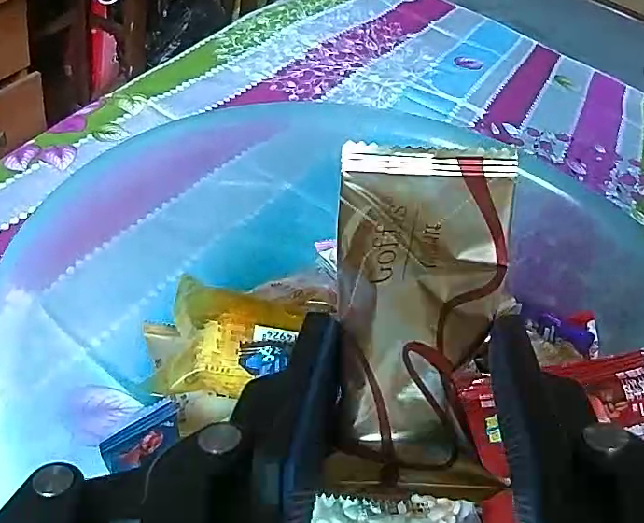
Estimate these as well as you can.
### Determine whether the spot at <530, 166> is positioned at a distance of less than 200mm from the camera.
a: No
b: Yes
a: No

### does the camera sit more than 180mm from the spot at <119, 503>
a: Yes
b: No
b: No

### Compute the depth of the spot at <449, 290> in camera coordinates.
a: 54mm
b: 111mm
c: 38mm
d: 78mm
b: 111mm

